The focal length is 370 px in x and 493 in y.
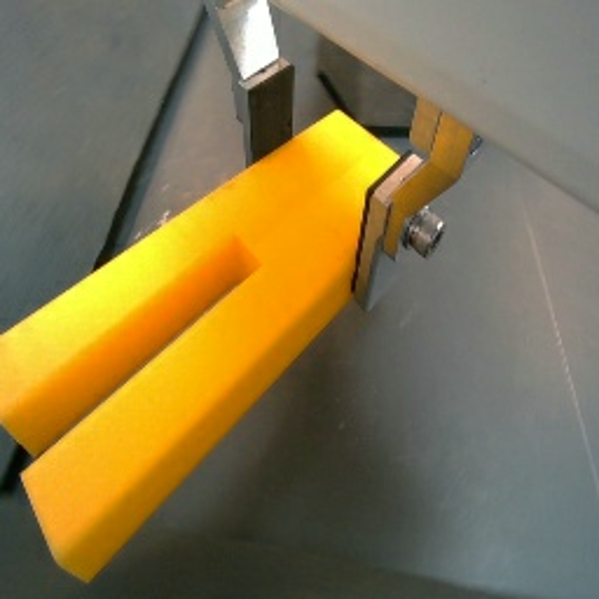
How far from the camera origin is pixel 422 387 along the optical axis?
0.570 feet

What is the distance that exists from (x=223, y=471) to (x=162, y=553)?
0.119ft

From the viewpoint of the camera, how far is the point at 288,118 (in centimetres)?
14.4

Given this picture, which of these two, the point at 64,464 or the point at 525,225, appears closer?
the point at 64,464

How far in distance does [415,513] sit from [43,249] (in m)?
0.206

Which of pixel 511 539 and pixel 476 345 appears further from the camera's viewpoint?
pixel 476 345

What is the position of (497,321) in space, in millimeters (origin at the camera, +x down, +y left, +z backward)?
(8, -105, -187)

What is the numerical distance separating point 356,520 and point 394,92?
0.736 feet

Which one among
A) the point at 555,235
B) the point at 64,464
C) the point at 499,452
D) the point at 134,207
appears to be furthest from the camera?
the point at 134,207

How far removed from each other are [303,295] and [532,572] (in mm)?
121

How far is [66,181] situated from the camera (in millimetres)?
210

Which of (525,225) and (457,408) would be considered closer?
(457,408)

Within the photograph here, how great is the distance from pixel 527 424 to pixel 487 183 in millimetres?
121

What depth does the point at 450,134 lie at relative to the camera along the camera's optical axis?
0.292ft

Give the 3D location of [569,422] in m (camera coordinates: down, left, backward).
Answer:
(0.040, -0.124, -0.162)

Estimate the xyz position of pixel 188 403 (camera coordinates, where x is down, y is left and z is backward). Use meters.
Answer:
(0.019, 0.026, -0.093)

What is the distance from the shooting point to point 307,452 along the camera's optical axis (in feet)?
0.537

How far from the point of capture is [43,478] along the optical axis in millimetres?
82

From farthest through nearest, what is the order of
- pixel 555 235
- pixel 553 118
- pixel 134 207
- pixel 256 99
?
1. pixel 134 207
2. pixel 555 235
3. pixel 256 99
4. pixel 553 118

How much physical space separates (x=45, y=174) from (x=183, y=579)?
0.179 meters

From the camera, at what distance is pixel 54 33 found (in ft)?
0.762

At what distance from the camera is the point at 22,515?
0.144m

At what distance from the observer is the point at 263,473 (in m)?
0.161
